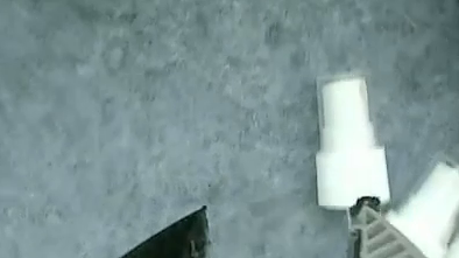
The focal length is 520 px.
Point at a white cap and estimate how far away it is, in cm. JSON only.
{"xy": [351, 164], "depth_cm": 16.5}
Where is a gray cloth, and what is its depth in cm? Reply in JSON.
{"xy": [91, 50], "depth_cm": 18.9}
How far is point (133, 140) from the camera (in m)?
0.193
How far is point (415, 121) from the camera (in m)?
0.180
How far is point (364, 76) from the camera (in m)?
0.180
